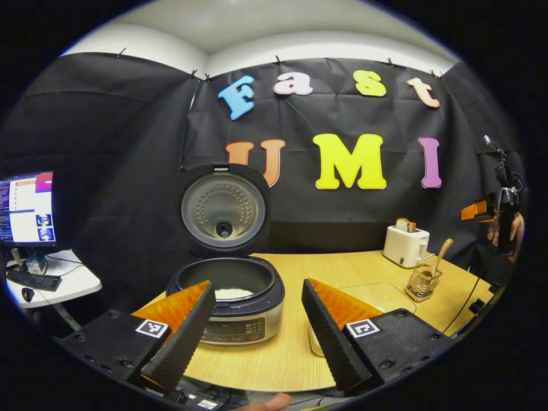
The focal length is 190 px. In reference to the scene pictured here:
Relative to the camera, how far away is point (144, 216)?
757mm

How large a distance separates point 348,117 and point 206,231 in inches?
31.62

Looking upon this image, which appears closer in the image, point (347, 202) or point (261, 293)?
point (261, 293)

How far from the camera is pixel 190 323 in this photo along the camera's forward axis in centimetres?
7.5

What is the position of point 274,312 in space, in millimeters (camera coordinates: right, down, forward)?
(3, 176, 220)

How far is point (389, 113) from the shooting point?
24.95 inches

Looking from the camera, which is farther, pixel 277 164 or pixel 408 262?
pixel 277 164

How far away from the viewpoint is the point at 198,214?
0.37 metres

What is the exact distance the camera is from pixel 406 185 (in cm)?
65.2

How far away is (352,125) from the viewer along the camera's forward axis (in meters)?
0.70

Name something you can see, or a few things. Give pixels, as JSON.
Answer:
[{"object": "monitor", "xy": [23, 206]}, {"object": "wooden spoon", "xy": [437, 258]}]

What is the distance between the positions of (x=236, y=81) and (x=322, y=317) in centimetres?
124.3

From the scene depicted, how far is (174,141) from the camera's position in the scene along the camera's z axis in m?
0.87

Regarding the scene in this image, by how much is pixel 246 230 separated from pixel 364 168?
0.61 metres

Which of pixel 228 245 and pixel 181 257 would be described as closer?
pixel 228 245

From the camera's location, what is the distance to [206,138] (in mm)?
897

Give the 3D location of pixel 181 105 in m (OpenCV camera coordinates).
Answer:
(-0.566, -0.718, 0.857)

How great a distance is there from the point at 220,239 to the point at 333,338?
0.36m
